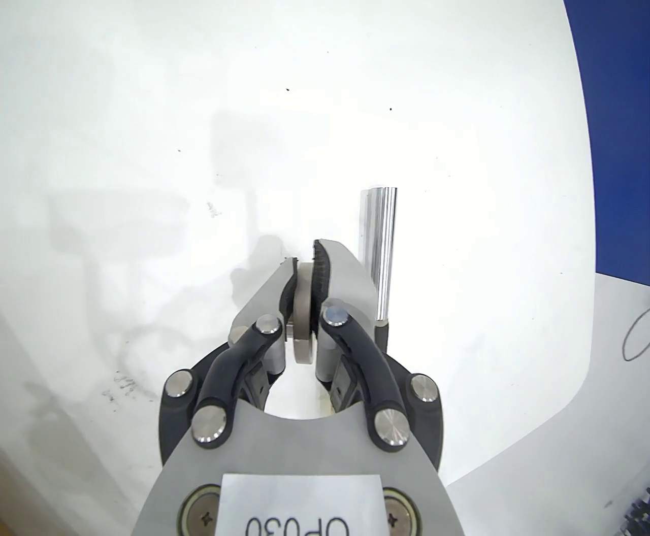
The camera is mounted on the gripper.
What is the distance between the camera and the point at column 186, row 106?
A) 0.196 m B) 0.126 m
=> B
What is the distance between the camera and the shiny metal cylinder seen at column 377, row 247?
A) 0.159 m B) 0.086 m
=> A
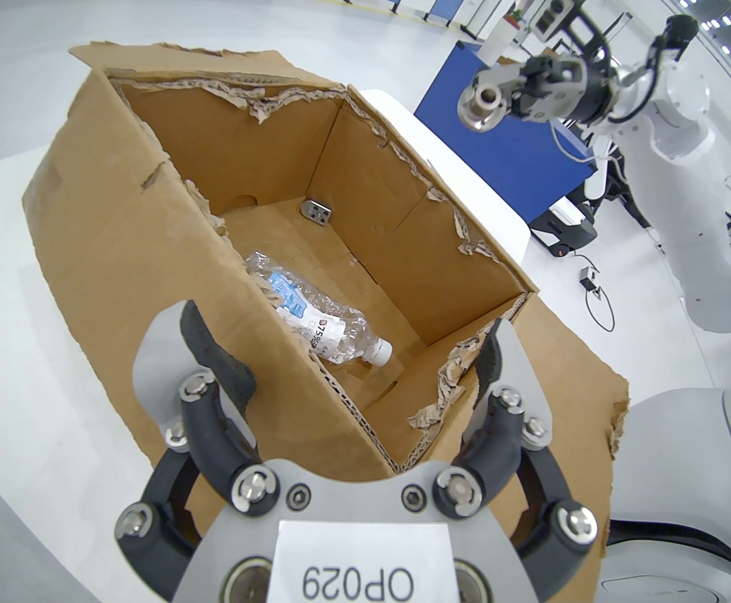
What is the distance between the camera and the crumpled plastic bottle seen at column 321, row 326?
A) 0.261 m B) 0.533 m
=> A
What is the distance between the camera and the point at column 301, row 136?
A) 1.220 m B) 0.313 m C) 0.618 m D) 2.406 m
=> B
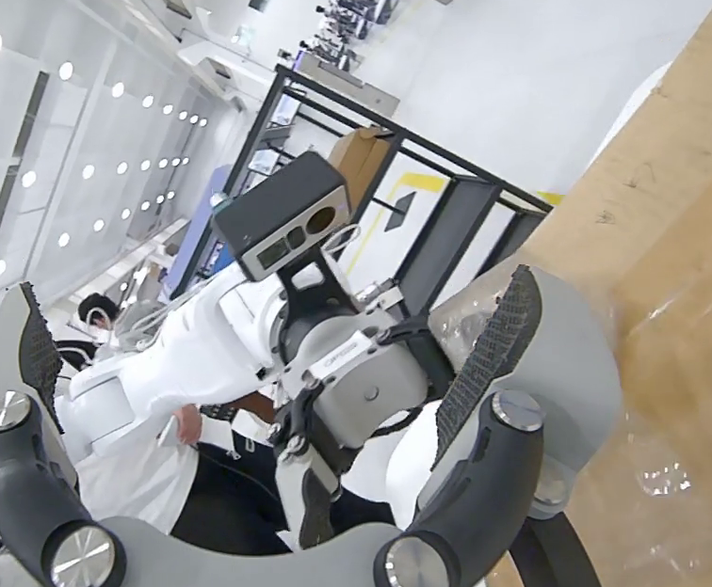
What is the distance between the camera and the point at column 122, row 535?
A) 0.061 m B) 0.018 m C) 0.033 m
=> A
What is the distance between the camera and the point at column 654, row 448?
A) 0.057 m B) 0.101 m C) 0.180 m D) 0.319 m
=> C
